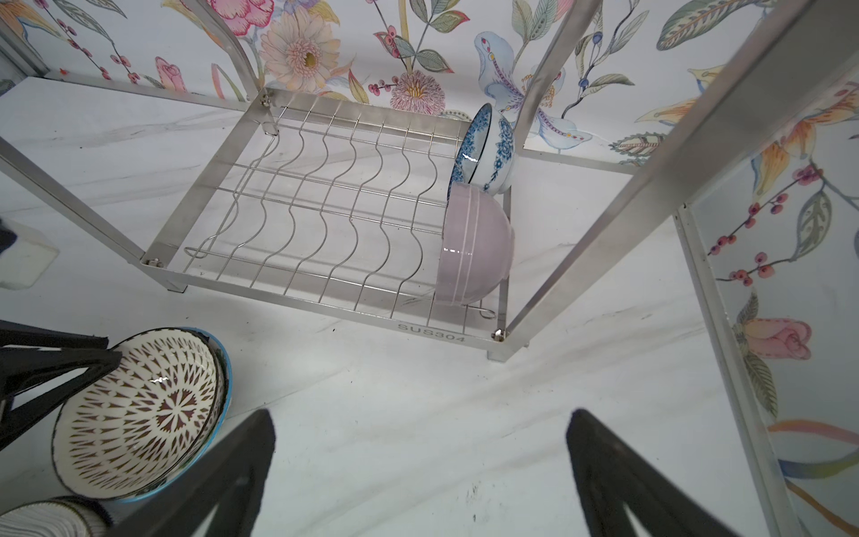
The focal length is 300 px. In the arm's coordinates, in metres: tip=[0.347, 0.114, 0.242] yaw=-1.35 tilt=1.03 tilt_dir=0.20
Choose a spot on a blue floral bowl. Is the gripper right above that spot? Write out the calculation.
Blue floral bowl: at (493, 149)
Spot straight below the gripper: (407, 445)
Error right in the picture ≈ 0.085 m
Error up in the picture ≈ 0.240 m
Picture right, in the arm's axes = (cos(yaw), sin(yaw)) = (cos(-1.35), sin(-1.35)) = (0.219, -0.976)
Picture up, in the arm's axes = (-sin(yaw), cos(yaw)) = (0.976, 0.219)
Move = error right × picture right + error up × picture up = 0.085 × (0.219, -0.976) + 0.240 × (0.976, 0.219) = (0.253, -0.030) m
Goal = tip + move = (0.347, 0.114) + (0.253, -0.030) = (0.600, 0.084) m
Length of the move = √(0.253² + (-0.030)²) = 0.255 m
Lined up (within 0.02 m)? 0.255 ≥ 0.02, so no
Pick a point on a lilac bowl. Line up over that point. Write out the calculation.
Lilac bowl: at (474, 246)
Spot straight below the gripper: (407, 445)
Error right in the picture ≈ 0.052 m
Error up in the picture ≈ 0.129 m
Picture right, in the arm's axes = (cos(yaw), sin(yaw)) = (cos(-1.35), sin(-1.35)) = (0.219, -0.976)
Picture up, in the arm's axes = (-sin(yaw), cos(yaw)) = (0.976, 0.219)
Move = error right × picture right + error up × picture up = 0.052 × (0.219, -0.976) + 0.129 × (0.976, 0.219) = (0.137, -0.023) m
Goal = tip + move = (0.347, 0.114) + (0.137, -0.023) = (0.484, 0.091) m
Length of the move = √(0.137² + (-0.023)²) = 0.139 m
Lined up before moving (within 0.02 m)? 0.139 ≥ 0.02, so no
